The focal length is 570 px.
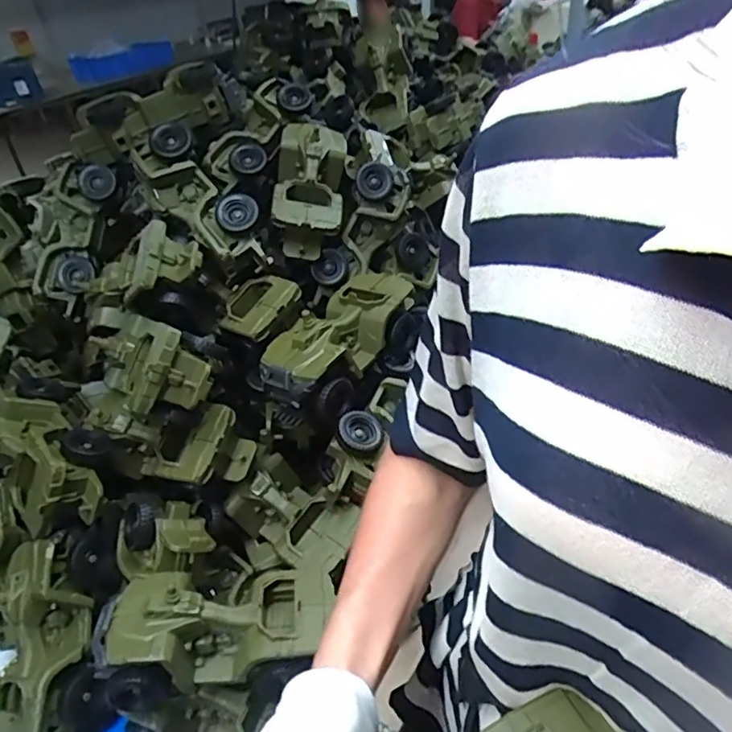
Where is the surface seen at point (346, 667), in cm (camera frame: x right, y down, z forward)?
(-1.1, 16.6, 31.4)

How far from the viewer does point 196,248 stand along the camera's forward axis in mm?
562

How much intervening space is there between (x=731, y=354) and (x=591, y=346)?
4.7 cm

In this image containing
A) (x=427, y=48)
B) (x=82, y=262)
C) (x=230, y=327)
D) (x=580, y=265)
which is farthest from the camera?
(x=427, y=48)

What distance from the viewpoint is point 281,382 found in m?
0.508

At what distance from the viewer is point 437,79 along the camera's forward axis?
999 mm

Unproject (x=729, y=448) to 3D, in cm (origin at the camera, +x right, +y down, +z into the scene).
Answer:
(11.2, 2.5, 17.5)

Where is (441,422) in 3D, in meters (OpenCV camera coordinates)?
(0.050, 0.037, 0.376)

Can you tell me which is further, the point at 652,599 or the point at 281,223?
the point at 281,223

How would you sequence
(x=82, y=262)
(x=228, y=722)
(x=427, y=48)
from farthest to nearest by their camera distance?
1. (x=427, y=48)
2. (x=82, y=262)
3. (x=228, y=722)

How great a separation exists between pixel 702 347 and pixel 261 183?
1.967 ft

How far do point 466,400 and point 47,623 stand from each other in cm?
42.8

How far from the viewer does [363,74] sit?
0.853 m

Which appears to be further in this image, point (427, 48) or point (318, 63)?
point (427, 48)

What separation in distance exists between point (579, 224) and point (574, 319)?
37 mm

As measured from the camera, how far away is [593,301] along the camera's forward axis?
21.2cm

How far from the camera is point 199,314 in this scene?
612mm

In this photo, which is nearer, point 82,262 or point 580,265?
point 580,265

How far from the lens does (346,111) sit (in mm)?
739

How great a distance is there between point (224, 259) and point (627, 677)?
1.580ft

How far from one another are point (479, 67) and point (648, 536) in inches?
41.83

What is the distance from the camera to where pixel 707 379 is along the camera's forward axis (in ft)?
0.586

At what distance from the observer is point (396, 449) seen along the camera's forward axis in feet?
1.352
